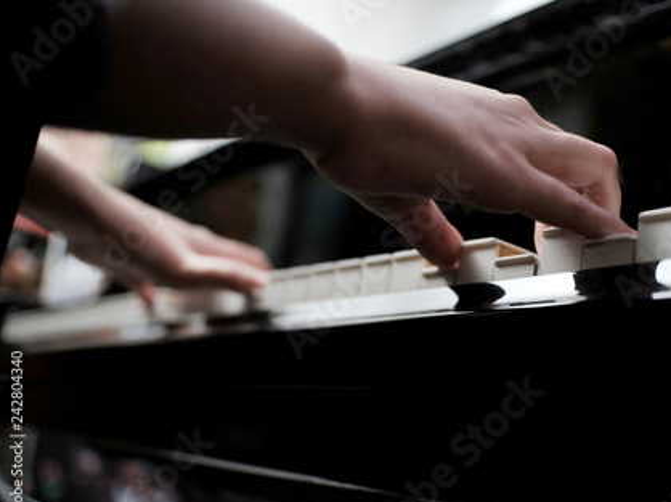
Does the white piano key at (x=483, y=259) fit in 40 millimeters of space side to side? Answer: Yes.
